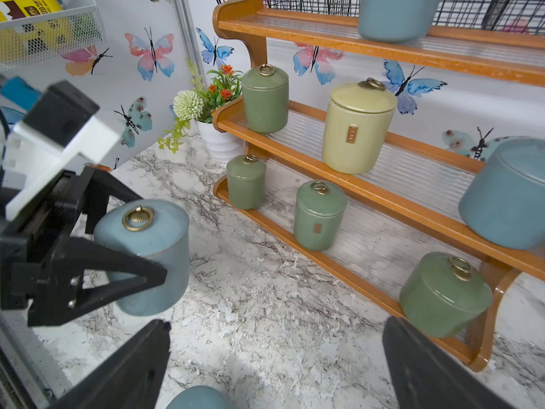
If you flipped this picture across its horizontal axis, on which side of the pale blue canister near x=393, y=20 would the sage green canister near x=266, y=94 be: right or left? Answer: Left.
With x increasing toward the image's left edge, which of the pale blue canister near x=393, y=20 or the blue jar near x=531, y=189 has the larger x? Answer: The pale blue canister.
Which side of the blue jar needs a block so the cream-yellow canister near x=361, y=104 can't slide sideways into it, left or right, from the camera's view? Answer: Left.
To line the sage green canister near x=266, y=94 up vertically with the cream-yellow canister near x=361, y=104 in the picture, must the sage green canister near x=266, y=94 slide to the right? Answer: Yes.
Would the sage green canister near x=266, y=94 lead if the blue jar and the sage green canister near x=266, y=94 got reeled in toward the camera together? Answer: No.
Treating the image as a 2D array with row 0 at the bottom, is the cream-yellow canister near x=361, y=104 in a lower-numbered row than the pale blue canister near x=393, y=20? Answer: Yes.
